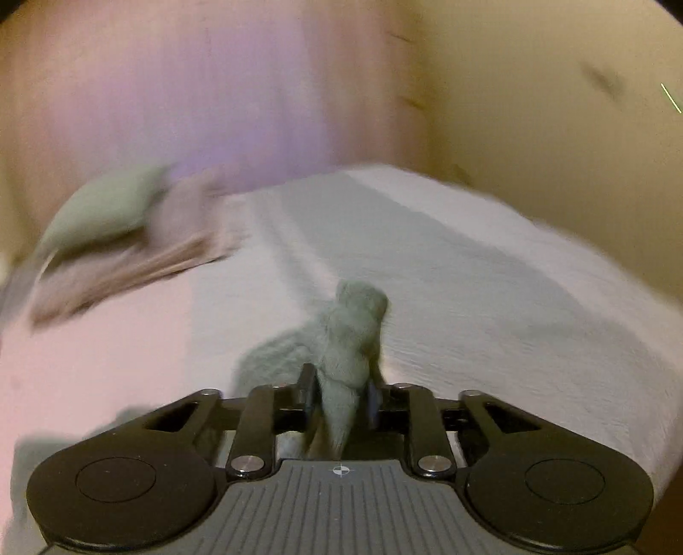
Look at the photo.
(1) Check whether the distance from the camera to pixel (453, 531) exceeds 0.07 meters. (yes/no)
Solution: No
